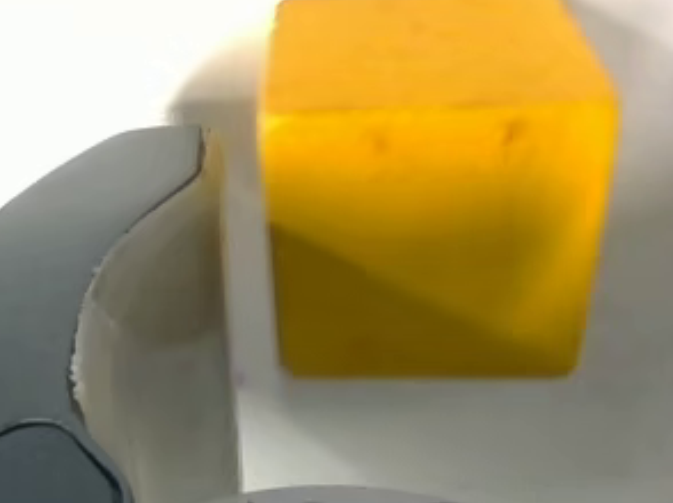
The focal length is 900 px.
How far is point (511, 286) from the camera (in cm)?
10.5
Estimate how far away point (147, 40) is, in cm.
13.8
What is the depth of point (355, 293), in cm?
10.8
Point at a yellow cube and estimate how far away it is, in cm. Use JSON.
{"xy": [438, 181], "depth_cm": 9.9}
